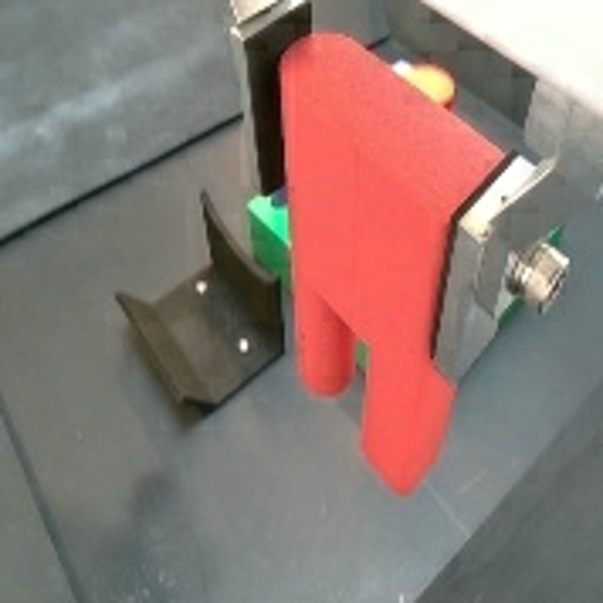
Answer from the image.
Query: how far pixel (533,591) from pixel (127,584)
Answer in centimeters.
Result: 28.5
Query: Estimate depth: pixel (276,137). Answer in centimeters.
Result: 16.2
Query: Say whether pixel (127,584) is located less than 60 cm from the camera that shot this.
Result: yes
